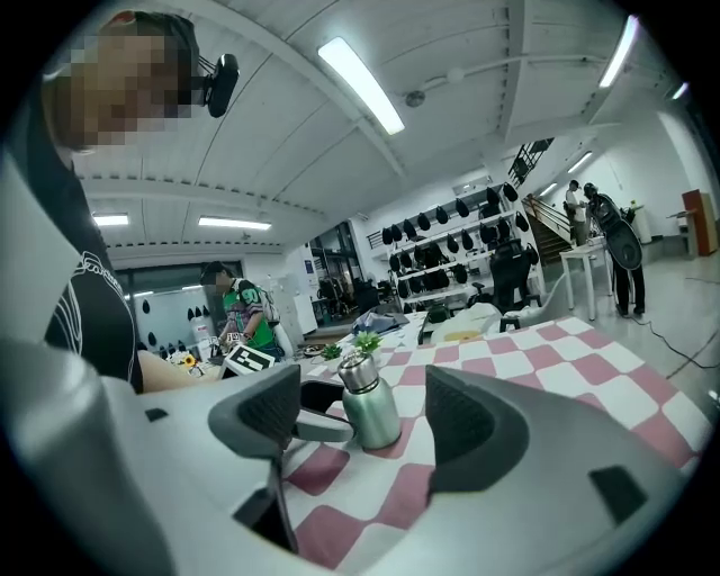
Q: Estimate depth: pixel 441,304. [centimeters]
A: 251.2 cm
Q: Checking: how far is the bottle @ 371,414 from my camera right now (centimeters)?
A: 18.6 cm
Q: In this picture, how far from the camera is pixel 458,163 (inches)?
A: 90.6 in
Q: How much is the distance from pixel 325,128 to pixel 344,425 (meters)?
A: 2.389 m
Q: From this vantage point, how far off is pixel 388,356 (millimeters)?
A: 509 mm
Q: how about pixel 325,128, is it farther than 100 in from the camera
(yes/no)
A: no
